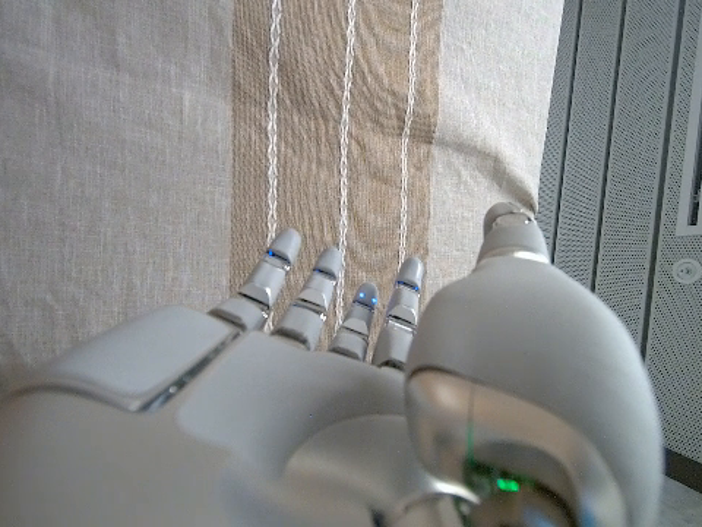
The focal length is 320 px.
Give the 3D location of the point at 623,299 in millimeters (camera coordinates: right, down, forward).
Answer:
(967, 117, 1042)

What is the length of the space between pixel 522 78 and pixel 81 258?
30.08 inches

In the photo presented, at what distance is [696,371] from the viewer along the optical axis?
0.854 meters

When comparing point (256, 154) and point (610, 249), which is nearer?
point (256, 154)

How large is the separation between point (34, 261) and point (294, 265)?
0.946 ft

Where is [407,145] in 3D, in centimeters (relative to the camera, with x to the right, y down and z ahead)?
(9.9, -18.5, 55.5)

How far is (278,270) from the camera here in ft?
0.522

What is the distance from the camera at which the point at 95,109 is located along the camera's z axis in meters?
0.436

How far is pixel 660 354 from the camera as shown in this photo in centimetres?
93.5

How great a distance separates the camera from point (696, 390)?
0.849m

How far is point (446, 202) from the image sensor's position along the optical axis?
585 mm

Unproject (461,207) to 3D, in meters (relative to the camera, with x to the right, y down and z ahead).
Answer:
(0.210, -0.098, 0.595)

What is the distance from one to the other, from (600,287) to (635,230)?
0.709 ft

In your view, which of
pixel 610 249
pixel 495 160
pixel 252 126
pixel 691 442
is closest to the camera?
pixel 252 126

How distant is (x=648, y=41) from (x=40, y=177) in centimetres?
164.9

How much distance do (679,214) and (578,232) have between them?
308mm

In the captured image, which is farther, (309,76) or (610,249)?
(610,249)

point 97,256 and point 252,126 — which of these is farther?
point 252,126

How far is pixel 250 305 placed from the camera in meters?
0.131

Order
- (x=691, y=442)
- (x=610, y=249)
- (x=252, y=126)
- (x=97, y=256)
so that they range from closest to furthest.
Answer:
1. (x=97, y=256)
2. (x=252, y=126)
3. (x=691, y=442)
4. (x=610, y=249)

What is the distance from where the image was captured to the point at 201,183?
0.468 meters

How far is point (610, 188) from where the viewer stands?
1.112 m

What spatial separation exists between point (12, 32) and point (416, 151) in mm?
507
